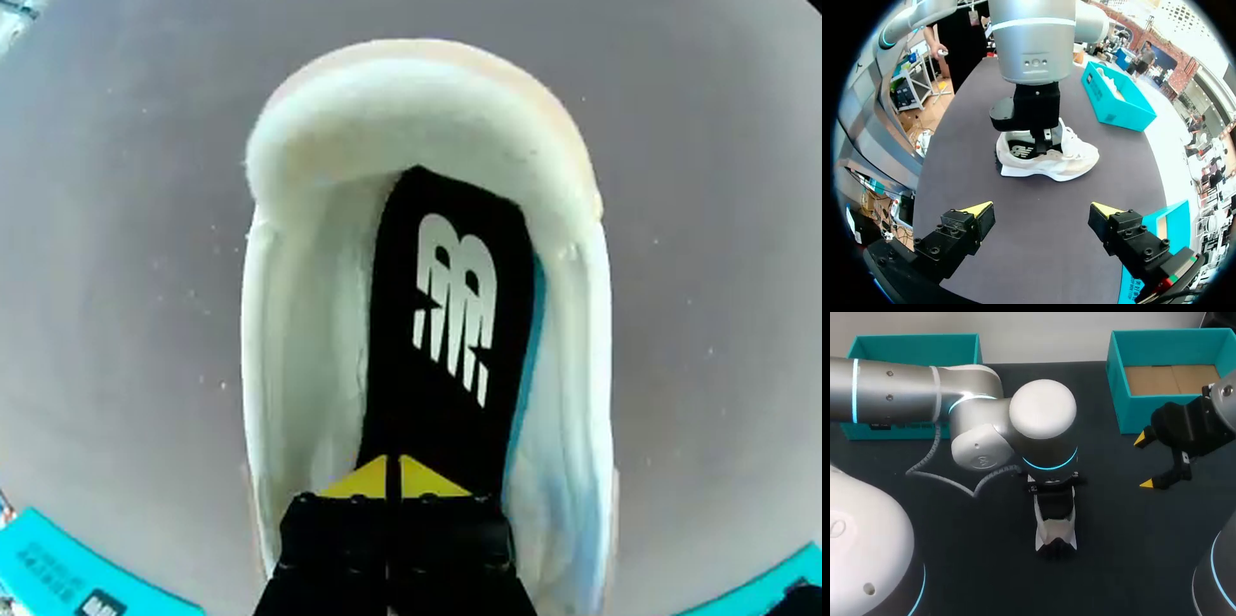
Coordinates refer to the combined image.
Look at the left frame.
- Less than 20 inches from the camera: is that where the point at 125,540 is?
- Yes.
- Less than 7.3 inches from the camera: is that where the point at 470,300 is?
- Yes.
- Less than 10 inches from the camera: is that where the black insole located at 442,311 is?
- Yes.
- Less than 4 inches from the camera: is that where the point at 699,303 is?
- No.
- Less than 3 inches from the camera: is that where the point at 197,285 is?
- No.
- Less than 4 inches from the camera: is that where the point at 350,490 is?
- Yes.
